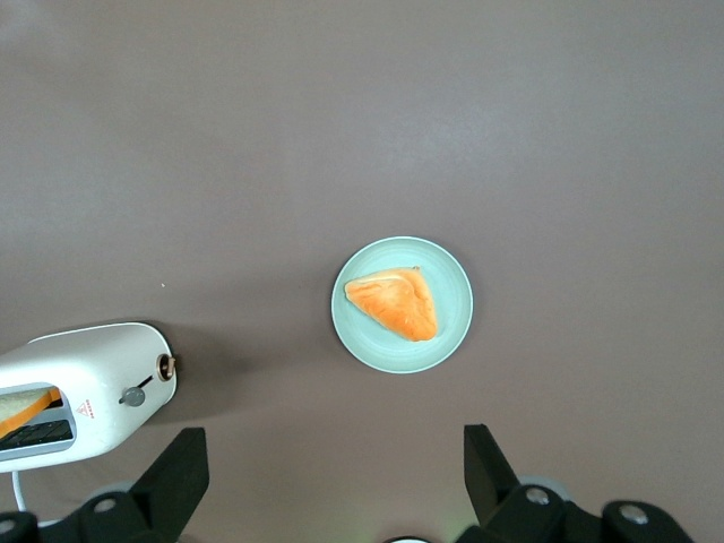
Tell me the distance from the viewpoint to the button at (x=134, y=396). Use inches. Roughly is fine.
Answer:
20
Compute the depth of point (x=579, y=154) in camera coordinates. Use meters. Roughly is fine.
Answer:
0.60
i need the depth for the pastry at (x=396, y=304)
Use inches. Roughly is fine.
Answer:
23
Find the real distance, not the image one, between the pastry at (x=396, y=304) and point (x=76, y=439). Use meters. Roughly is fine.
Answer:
0.42
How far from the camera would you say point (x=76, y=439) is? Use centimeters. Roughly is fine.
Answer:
51
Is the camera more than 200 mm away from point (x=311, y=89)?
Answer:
Yes
